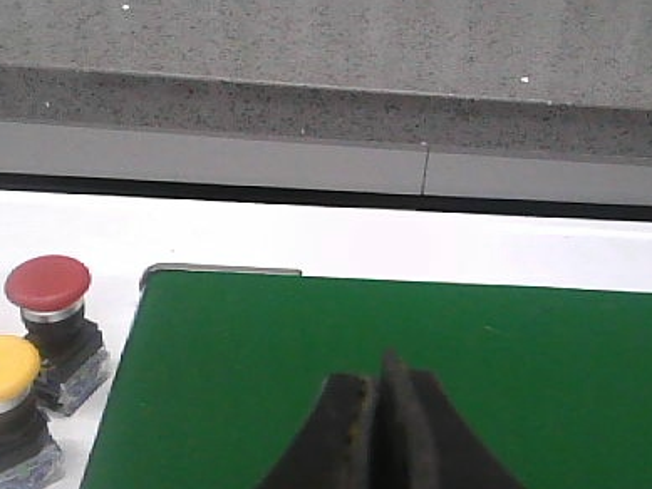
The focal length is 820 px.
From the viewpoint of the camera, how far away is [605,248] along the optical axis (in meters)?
0.57

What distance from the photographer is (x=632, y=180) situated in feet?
1.92

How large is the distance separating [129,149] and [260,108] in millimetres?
100

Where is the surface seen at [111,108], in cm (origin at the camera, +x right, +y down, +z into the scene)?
(-14.2, -9.1, 55.8)

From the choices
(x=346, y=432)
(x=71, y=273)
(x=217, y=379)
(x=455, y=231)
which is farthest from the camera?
(x=455, y=231)

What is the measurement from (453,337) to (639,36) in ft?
1.25

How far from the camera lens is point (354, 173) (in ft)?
1.94

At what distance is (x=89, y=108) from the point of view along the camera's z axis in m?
0.56

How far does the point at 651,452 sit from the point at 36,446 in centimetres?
26.9

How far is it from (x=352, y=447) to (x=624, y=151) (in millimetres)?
521

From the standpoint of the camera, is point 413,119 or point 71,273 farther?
point 413,119

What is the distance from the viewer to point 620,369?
378 millimetres

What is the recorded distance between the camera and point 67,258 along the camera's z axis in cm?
41.4

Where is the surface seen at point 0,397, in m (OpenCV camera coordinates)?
(-0.132, 0.062, 0.347)

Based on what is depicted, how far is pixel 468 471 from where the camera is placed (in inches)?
3.48

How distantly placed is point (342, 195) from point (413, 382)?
49.1cm

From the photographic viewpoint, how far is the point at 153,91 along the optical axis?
0.55m

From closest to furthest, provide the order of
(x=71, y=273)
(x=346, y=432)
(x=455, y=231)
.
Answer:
(x=346, y=432) < (x=71, y=273) < (x=455, y=231)

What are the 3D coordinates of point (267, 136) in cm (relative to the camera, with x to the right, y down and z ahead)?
(-4.0, -7.4, 56.9)

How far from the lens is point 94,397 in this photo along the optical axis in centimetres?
44.3

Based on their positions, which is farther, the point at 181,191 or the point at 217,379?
the point at 181,191

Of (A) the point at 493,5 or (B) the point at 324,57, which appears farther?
(A) the point at 493,5

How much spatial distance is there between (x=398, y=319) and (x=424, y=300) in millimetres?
20
